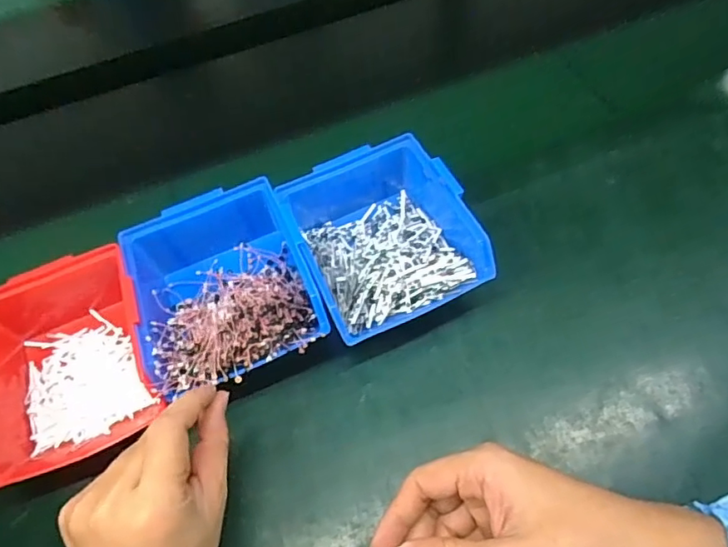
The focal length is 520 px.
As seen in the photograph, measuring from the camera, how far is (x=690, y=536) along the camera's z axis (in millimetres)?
249

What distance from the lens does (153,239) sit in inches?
15.70

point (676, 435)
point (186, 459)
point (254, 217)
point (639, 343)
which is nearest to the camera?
point (186, 459)

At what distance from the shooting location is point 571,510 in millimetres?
256

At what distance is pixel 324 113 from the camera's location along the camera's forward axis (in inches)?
43.88

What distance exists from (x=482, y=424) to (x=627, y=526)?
0.387 feet

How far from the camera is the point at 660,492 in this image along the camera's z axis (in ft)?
1.08

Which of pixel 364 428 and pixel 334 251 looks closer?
pixel 364 428

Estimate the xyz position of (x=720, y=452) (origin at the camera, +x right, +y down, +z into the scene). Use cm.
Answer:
(23.2, 11.6, 33.6)

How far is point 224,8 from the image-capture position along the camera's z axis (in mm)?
806

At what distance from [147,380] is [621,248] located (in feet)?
1.22

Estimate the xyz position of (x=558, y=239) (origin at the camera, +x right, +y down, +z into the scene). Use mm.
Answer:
(162, -28, 430)

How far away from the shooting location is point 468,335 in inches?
15.40

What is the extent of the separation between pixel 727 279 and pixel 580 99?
0.21 metres

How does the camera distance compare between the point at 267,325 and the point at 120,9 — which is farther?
the point at 120,9

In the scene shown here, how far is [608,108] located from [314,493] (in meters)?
0.42

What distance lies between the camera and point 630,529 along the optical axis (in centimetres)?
24.9

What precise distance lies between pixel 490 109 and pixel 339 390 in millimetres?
310

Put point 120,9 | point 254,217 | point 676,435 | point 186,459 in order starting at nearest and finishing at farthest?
point 186,459 < point 676,435 < point 254,217 < point 120,9

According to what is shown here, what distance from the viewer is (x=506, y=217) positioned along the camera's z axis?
44.6cm

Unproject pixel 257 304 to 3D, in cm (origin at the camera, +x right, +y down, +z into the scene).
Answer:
(-7.7, 2.2, 37.6)

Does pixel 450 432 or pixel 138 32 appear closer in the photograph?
pixel 450 432

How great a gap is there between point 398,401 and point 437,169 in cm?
17.5
